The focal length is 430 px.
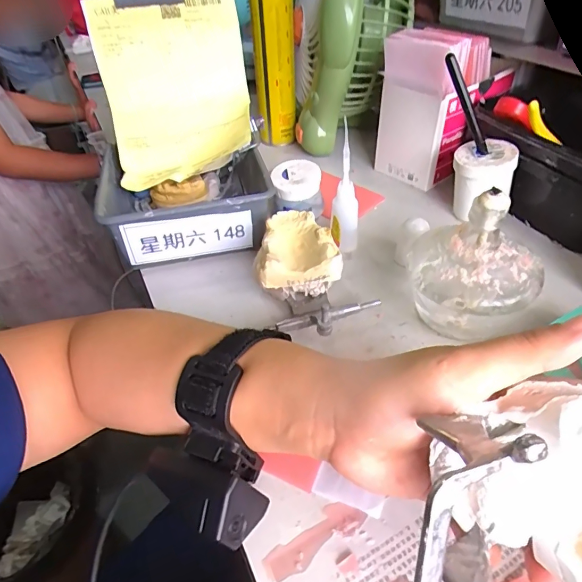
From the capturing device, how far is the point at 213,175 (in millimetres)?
497

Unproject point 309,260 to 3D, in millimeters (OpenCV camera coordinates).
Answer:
(15, -25, 346)

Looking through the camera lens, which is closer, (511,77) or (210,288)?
(210,288)

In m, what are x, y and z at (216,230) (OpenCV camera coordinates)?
(-0.069, -0.057, 0.398)

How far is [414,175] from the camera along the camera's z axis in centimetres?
52.4

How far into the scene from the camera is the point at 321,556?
0.733 feet

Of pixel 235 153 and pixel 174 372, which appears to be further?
pixel 235 153

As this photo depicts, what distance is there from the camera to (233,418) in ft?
0.717

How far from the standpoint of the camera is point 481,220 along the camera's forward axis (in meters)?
0.298

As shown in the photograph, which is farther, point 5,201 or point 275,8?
point 5,201

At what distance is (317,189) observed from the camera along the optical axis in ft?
1.474

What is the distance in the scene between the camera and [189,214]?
1.231 ft

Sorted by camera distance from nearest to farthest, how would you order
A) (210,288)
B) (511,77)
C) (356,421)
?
1. (356,421)
2. (210,288)
3. (511,77)

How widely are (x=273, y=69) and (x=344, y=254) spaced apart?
32.1 cm

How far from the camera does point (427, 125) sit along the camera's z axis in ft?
1.575

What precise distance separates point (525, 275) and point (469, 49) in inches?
11.12

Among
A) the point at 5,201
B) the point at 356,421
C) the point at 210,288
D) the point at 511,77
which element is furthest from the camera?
the point at 5,201

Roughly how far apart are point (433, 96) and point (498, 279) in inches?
10.17

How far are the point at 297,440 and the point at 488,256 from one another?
18.6cm

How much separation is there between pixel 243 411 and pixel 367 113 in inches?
23.46

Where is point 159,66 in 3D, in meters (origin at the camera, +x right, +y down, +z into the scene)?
(-0.174, -0.298, 0.569)

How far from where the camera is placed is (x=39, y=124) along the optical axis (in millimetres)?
1050

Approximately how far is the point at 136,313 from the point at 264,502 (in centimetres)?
15.0
